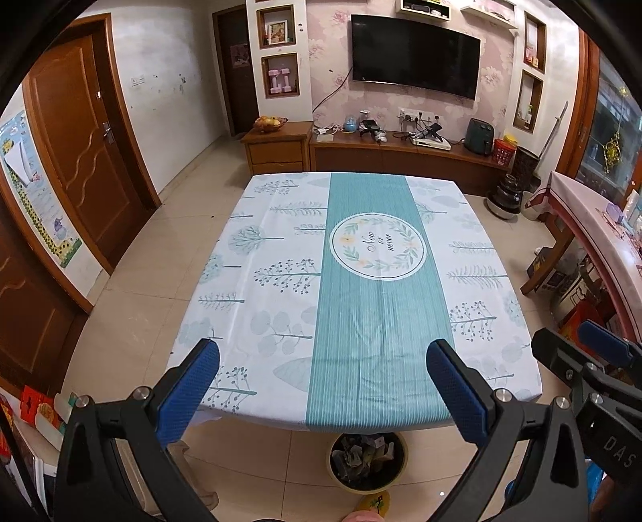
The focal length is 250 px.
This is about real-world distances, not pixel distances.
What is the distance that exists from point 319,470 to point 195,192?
91.53 inches

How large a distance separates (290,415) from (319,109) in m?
2.18

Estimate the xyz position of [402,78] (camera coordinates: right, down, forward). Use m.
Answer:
(0.659, -1.543, 1.449)

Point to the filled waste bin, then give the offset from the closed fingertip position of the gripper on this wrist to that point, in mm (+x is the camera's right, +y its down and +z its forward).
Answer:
(367, 462), offset (149, 559, 461)

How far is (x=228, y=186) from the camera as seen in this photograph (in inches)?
80.38

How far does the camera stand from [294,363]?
346 mm

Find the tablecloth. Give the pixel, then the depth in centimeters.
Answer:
(257, 289), 43.7 centimeters

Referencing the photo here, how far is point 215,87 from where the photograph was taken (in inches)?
96.05

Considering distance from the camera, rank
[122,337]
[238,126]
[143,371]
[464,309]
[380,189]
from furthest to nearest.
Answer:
1. [238,126]
2. [122,337]
3. [143,371]
4. [380,189]
5. [464,309]

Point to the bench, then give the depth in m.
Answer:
[277, 305], 0.414 m

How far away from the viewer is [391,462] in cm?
58.5

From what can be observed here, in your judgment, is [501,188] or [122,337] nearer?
[122,337]

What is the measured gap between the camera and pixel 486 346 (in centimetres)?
33.6

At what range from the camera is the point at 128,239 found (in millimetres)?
1640

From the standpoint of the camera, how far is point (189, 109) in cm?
209.9

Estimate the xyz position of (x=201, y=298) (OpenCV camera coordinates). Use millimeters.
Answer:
(-223, 51, 426)

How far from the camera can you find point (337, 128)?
6.169 ft

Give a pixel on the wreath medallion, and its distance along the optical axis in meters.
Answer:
(377,249), 0.490 meters

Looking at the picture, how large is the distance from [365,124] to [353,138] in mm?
165

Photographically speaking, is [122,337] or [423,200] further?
[122,337]

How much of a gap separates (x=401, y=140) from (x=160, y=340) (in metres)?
2.16
